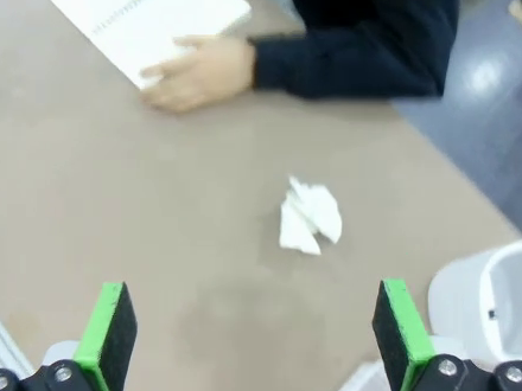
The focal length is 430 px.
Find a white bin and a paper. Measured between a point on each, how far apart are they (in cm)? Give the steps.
White bin: pixel (514, 300), depth ≈ 51.2 cm
Paper: pixel (309, 207), depth ≈ 53.0 cm
Offset across the image ≈ 30.3 cm
Depth offset = 53.0 - 51.2 = 1.8 cm
Total distance = √(offset across the image² + depth offset²) = √(30.3² + 1.8²) = 30.4 cm
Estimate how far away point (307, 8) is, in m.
0.75
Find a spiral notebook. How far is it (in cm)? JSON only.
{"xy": [132, 13], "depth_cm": 58.8}
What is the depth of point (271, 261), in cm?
51.2
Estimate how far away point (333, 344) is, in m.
0.49
